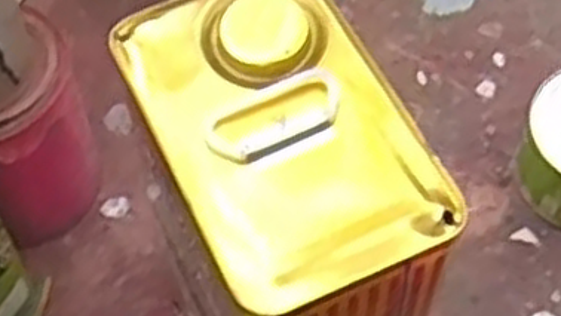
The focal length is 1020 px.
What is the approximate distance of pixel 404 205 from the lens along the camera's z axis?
1.407 feet

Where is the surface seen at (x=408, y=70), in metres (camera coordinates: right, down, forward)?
(0.097, -0.066, 0.775)

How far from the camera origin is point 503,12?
80.4 centimetres

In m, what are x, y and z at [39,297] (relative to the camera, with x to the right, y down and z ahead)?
(-0.160, 0.093, 0.673)

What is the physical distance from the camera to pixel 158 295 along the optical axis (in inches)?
26.87

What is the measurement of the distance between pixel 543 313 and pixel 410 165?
27.4 cm

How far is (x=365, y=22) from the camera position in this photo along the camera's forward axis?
0.798 m

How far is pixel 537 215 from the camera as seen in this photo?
0.707m

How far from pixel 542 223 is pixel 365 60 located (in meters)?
0.285

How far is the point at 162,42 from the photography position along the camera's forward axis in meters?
0.480

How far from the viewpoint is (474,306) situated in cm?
67.6

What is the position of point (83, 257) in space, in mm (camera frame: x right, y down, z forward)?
(-136, 69, 700)

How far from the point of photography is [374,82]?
0.465 meters

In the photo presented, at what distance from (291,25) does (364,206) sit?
10.2cm

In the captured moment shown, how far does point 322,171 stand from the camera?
442 millimetres
